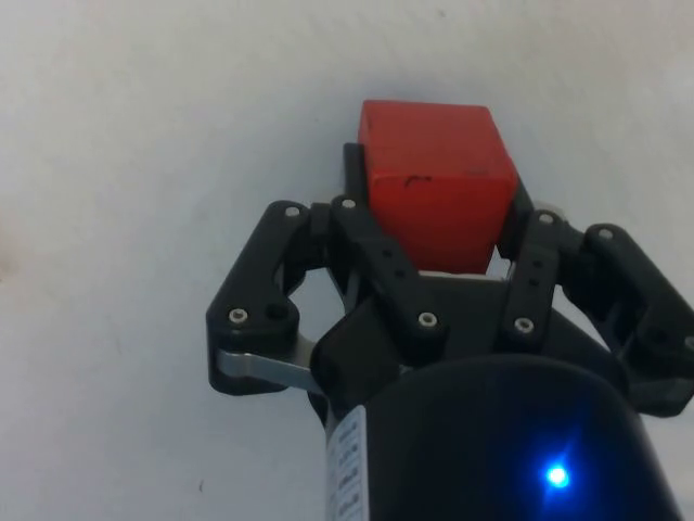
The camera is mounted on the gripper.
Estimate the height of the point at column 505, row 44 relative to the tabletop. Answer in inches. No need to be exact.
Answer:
Roughly 0 inches.
